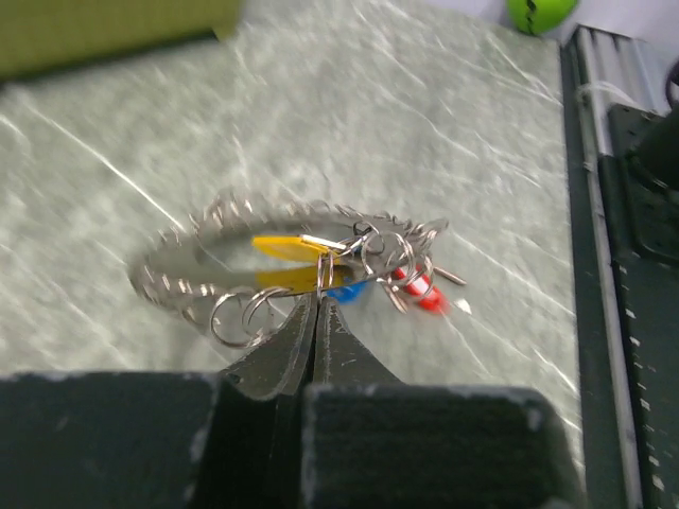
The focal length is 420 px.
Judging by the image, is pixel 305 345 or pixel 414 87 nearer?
pixel 305 345

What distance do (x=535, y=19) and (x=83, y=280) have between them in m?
0.531

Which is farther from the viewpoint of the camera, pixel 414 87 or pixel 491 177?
pixel 414 87

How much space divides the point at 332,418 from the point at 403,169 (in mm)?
309

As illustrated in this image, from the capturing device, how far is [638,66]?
491 millimetres

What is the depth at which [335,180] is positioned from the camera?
307 millimetres

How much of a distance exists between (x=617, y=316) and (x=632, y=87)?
32.6cm

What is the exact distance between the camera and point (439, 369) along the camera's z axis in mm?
231

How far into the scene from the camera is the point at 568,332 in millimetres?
258

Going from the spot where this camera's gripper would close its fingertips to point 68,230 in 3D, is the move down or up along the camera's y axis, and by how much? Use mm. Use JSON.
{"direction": "up", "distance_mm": 34}

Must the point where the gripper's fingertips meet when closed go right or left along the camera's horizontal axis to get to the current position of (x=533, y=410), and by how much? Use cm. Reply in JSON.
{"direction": "right", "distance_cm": 2.1}

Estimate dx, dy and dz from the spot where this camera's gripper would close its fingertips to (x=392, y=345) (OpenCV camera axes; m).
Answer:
(0.036, 0.032, 0.087)

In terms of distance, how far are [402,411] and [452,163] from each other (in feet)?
1.082

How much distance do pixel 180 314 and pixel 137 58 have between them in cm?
26.2

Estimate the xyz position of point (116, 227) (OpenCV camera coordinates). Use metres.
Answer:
(-0.138, -0.018, 0.256)

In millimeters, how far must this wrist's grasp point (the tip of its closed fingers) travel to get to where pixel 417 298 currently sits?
113

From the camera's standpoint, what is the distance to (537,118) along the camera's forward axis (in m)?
0.397

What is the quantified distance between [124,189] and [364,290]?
0.172 metres

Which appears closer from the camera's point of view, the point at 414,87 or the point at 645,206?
the point at 645,206

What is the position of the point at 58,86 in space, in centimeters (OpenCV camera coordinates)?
(-22.1, -13.5, 32.5)

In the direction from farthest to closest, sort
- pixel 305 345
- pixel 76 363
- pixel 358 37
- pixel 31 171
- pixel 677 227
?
pixel 358 37 > pixel 677 227 > pixel 31 171 > pixel 76 363 > pixel 305 345

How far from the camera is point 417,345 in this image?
0.782 ft

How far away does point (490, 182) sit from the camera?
33.1cm

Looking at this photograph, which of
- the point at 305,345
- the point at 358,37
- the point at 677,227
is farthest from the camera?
the point at 358,37

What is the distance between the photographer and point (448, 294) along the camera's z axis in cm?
26.2

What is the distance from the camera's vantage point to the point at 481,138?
36.4 cm

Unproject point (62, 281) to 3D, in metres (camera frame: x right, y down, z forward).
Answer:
(-0.154, 0.014, 0.229)
